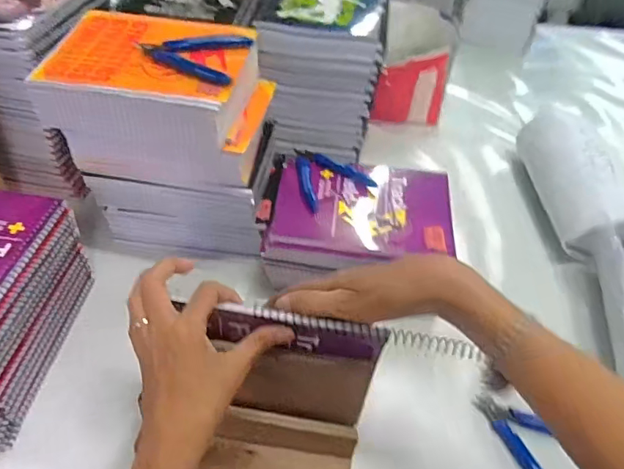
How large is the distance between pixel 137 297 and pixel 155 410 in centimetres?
8.6

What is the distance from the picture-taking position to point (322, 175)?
2.023 ft

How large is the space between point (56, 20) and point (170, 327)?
42.3 centimetres

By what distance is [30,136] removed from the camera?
1.989 ft

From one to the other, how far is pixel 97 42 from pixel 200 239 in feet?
0.778

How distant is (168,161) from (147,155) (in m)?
0.023

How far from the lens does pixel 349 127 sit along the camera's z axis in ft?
2.177

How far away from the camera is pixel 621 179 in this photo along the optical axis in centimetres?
67.4

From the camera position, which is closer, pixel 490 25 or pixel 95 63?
pixel 95 63

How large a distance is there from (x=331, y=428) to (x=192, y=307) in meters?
0.183

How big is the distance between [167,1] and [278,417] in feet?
1.643

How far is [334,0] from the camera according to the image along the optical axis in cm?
66.1

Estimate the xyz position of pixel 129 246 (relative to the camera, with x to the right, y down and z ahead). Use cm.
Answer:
(-23.3, 1.6, 61.8)

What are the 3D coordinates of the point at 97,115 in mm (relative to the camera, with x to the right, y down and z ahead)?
(-217, -119, 499)

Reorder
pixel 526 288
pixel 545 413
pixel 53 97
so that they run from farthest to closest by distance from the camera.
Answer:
pixel 526 288 → pixel 53 97 → pixel 545 413

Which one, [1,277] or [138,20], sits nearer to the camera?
[1,277]

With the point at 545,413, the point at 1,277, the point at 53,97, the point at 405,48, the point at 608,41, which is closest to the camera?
the point at 545,413

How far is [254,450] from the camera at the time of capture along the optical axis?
43.5cm

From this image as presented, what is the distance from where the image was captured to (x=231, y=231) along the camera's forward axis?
1.940ft

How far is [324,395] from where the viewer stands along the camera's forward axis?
45.6 centimetres

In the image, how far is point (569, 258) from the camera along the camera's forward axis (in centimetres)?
67.4

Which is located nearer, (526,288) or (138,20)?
(138,20)

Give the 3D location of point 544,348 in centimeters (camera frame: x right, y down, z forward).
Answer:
(14.1, 7.1, 31.7)
